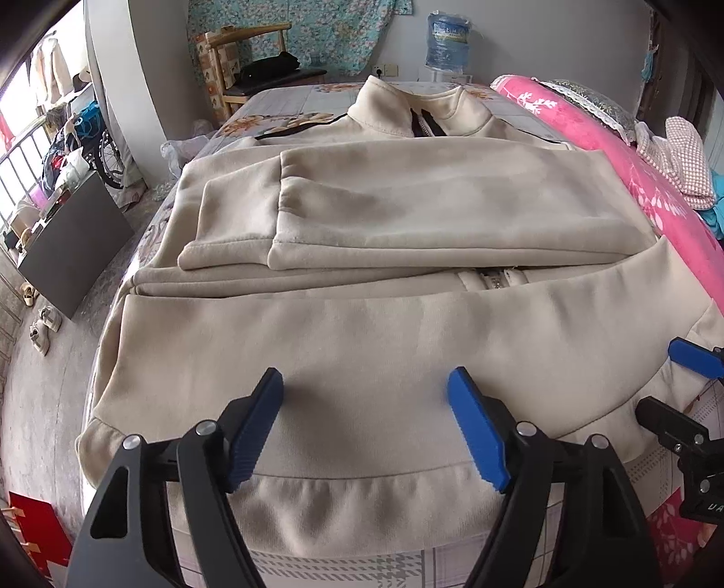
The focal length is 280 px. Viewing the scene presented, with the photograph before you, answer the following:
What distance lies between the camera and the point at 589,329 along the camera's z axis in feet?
0.398

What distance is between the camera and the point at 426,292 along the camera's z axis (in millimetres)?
144

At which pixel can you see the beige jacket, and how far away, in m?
[385, 326], 0.128 m

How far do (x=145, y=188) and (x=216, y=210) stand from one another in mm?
1684

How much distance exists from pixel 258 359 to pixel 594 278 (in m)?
0.215

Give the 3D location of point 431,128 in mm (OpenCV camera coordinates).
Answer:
(79, -198, 261)

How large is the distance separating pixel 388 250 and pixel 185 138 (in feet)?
5.506

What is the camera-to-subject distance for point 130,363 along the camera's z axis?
0.114m

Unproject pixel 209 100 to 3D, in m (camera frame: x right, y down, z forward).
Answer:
(-0.979, -1.311, 1.221)

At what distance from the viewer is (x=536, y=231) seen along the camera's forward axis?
0.146m

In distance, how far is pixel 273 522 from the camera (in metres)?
0.083

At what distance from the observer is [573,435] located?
0.092 m

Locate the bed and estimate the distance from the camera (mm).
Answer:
(290,100), 407 mm

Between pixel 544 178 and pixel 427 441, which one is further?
pixel 544 178

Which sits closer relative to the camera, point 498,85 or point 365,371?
point 365,371

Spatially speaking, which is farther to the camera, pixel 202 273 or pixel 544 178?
pixel 544 178

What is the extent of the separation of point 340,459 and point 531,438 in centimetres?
7.1

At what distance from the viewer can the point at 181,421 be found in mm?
107

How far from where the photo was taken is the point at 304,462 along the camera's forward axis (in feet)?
0.319
